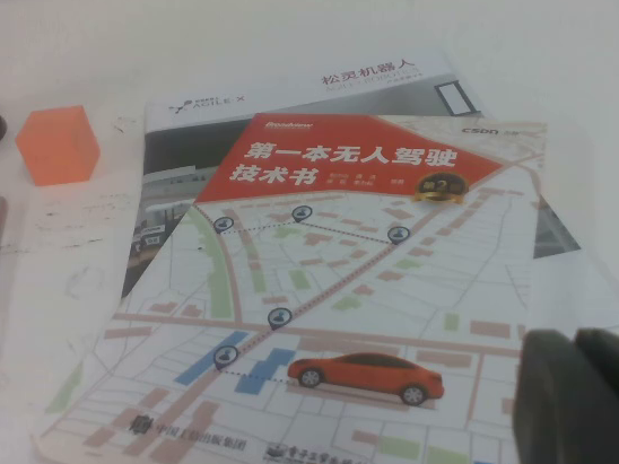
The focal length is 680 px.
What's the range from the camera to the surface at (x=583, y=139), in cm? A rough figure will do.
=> 39
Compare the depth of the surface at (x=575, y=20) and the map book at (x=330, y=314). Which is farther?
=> surface at (x=575, y=20)
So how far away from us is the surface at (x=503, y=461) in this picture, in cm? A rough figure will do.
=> 23
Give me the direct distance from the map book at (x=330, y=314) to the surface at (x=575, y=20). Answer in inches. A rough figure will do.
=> 13
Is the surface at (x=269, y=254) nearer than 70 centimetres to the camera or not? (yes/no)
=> Yes.
